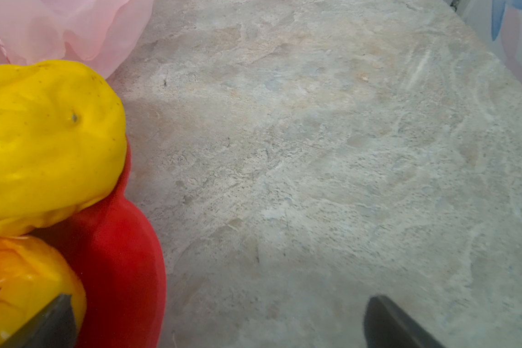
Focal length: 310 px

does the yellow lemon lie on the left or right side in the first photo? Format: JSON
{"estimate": "left"}
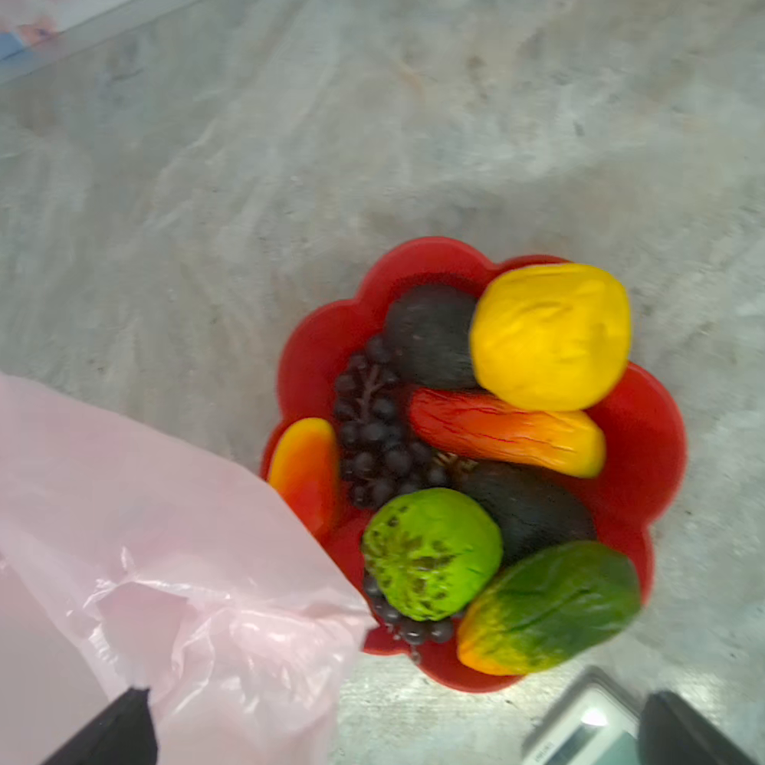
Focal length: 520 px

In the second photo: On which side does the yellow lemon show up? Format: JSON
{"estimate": "right"}
